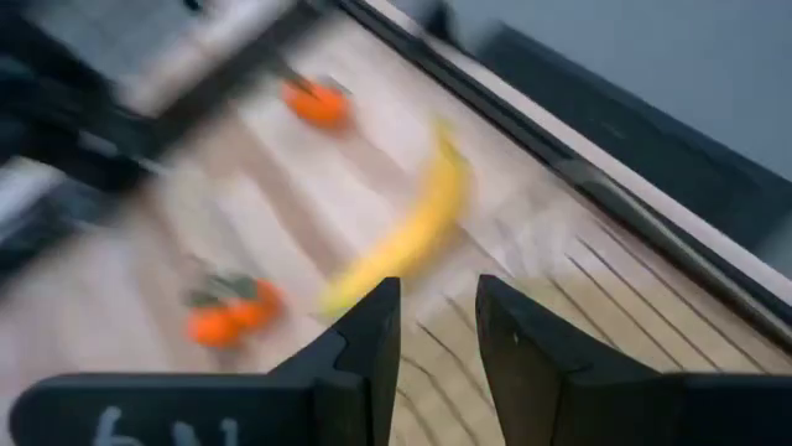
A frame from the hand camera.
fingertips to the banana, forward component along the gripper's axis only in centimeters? ~21.4 cm.
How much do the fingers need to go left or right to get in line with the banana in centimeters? Left 0.4 cm.
